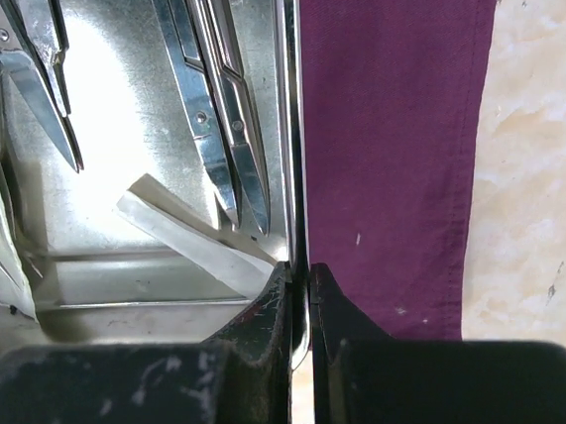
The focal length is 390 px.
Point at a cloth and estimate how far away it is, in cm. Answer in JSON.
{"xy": [395, 51], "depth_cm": 14.5}
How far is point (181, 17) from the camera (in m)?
0.130
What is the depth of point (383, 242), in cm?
17.9
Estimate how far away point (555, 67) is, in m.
0.155
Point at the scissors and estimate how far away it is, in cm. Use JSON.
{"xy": [192, 11], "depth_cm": 13.0}
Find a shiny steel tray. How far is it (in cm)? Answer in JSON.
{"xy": [111, 285], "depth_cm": 17.4}
